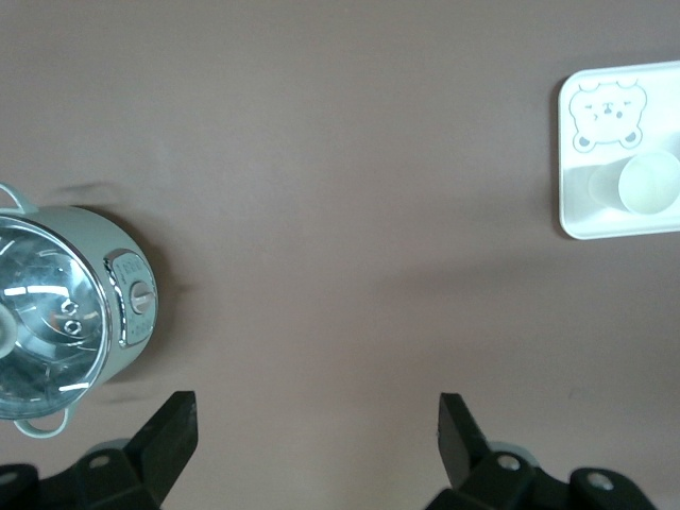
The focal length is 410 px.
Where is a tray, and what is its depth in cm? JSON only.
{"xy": [579, 218], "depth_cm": 56.8}
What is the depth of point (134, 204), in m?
0.576
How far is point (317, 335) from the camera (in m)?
0.604
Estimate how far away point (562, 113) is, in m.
0.546
